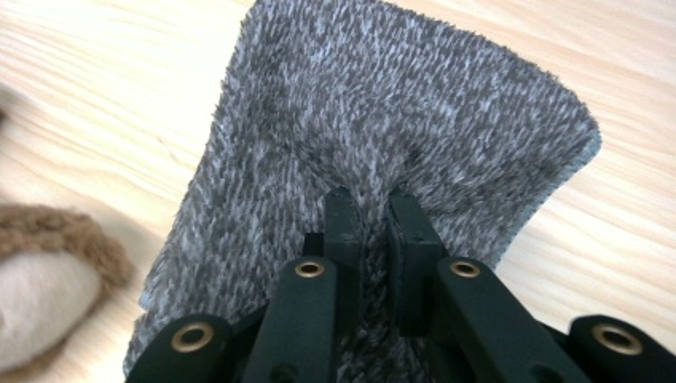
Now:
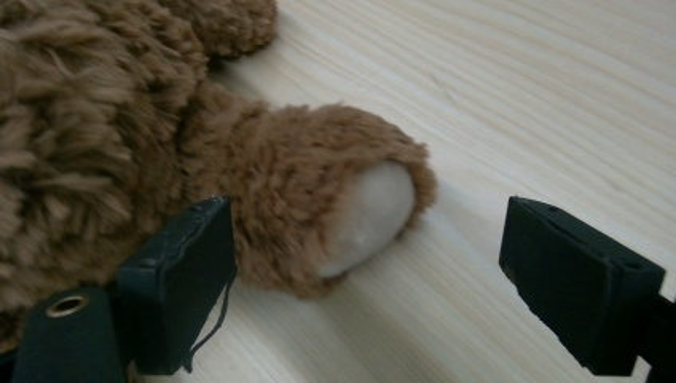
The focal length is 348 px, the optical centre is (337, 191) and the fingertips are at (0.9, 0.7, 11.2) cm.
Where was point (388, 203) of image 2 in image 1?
[33, 293]
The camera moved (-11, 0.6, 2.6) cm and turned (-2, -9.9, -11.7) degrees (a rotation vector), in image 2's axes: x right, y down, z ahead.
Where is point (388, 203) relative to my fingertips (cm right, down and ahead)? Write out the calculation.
Same point in image 1: (33, 293)
Lens distortion: small
Without the rotation = (33, 293) rotated by (2, 9.9, 11.7) degrees = (116, 219)
Disparity in x = 116 − 388 = -272 px
Pixels from centre = 116 − 337 = -221 px
Depth = (focal length × move right − pixels from centre × move ahead) / disparity = (348 × (-11) − (-221) × 2.6) / (-272) = (-3828 − (-574.6)) / (-272) = -3253.4 / (-272) = 12.0 cm
Right of the camera = (x − centre x) × depth / focal length = (388 − 337) × 12.0 / 348 = 1.8 cm
Down from the camera = (y − centre y) × depth / focal length = (203 − 191) × 12.0 / 348 = 0.4 cm
Offset = (right, down, depth) − fingertips = (1.8, 0.4, 12.0) − (0.9, 0.7, 11.2) = (0.9, -0.3, 0.8) cm
Would closing now pinch that exact spot? maybe
